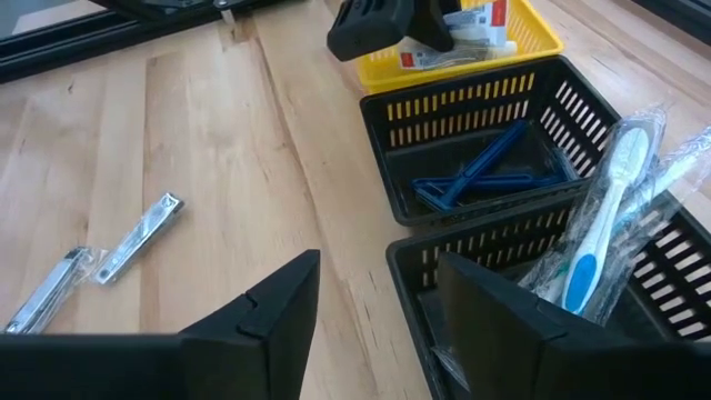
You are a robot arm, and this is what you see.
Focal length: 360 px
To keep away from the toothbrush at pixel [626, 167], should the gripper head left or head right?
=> left
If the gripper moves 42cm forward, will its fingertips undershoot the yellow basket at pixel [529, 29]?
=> no
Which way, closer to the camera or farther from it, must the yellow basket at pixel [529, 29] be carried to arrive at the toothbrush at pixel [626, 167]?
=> closer
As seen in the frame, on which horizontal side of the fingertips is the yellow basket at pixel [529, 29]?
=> right
